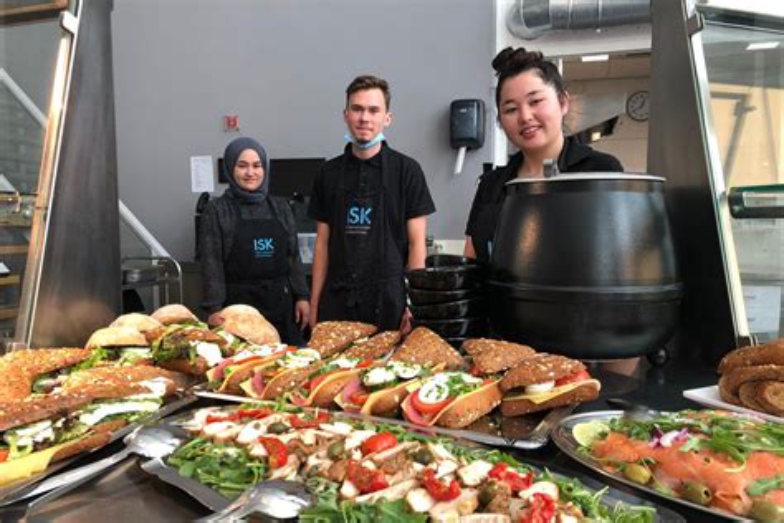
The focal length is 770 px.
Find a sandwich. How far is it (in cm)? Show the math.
Position in the image: (450, 399)
Endpoints: (402, 407), (500, 391)
Size in pixels = √((500 − 402)² + (407 − 391)²) = 99 px
True size ≈ 15.5 cm
Distance = focal length × true size / size in pixels = 770 × 15.5 / 99 = 120.6 cm
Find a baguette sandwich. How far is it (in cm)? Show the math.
Position in the image: (382, 388)
Endpoints: (338, 404), (440, 364)
Size in pixels = √((440 − 338)² + (404 − 364)²) = 110 px
True size ≈ 18.5 cm
Distance = focal length × true size / size in pixels = 770 × 18.5 / 110 = 129.5 cm
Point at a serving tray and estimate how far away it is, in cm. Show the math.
Position in the image: (478, 431)
Endpoints: (194, 391), (548, 434)
Size in pixels = √((548 − 194)² + (434 − 391)²) = 357 px
True size ≈ 53.6 cm
Distance = focal length × true size / size in pixels = 770 × 53.6 / 357 = 115.6 cm
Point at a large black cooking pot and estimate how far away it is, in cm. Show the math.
Position in the image: (586, 265)
Endpoints: (498, 222), (677, 313)
Size in pixels = √((677 − 498)² + (313 − 222)²) = 201 px
True size ≈ 34.2 cm
Distance = focal length × true size / size in pixels = 770 × 34.2 / 201 = 131.0 cm
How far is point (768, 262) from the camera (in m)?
1.491
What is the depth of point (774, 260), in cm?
148.7
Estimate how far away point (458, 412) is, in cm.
116.5
